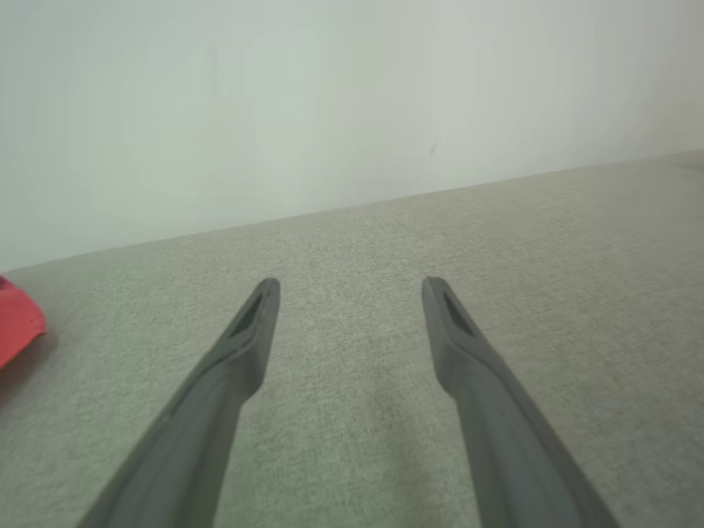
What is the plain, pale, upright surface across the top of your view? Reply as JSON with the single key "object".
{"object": "wall"}
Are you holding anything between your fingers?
No, nothing.
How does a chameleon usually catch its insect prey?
A chameleon catches insects by shooting out its long, sticky tongue.
Need the farther of the pale wall seen at (243, 110) and the spot at pixel (573, 231) from the camera. Format: JSON
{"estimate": "pale wall seen at (243, 110)"}
Work out how far the spot at pixel (236, 351) is from the camera's viewpoint. Use centimetres. Format: JSON
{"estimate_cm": 7.9}
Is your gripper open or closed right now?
It's open.
